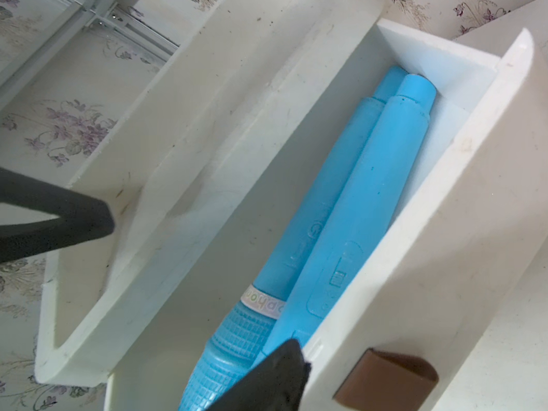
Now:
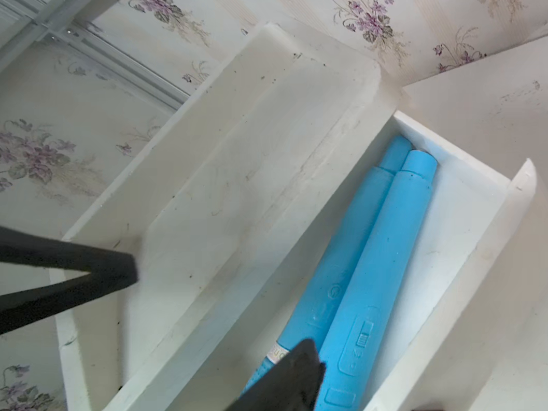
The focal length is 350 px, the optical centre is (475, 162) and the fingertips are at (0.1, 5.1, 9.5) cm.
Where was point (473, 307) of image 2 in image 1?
[448, 218]
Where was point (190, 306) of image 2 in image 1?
[150, 235]
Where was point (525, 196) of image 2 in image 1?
[517, 72]
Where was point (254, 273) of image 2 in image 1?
[217, 199]
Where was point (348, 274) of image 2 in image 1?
[329, 209]
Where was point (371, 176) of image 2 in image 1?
[362, 107]
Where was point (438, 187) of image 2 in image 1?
[438, 118]
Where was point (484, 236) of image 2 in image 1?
[464, 126]
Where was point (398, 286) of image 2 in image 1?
[387, 224]
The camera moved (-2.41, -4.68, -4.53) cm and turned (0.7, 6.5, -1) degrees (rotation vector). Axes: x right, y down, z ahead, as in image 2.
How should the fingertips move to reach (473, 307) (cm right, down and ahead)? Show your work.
Match in image 1: (448, 218)
Lens distortion: small, but non-square pixels can throw off triangulation
Estimated depth ≈ 17.6 cm
Right of the camera ≈ -0.1 cm
Down from the camera ≈ 6.8 cm
From the fingertips = (right, down, depth) - fingertips = (-0.1, 6.8, 17.6) - (0.1, 5.1, 9.5) = (-0.2, 1.7, 8.1) cm
Between the fingers? no
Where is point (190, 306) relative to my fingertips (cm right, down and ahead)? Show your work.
Match in image 1: (150, 235)
Lens distortion: small
Corrected for the turn = (150, 235) rotated by (-0.7, -6.5, 1) degrees = (64, 242)
Parallax in x = 64 - 190 = -126 px
Pixels from centre = 64 - 475 = -411 px
Depth = (focal length × move right - pixels from centre × move ahead) / parallax = (350 × (-2.41) - (-411) × (-4.53)) / (-126) = (-843.5 - 1861.83) / (-126) = -2705.33 / (-126) = 21.5 cm
Right of the camera ≈ -17.7 cm
Down from the camera ≈ 8.2 cm
From the fingertips = (right, down, depth) - fingertips = (-17.7, 8.2, 21.5) - (0.1, 5.1, 9.5) = (-17.8, 3.1, 12.0) cm
Between the fingers? no
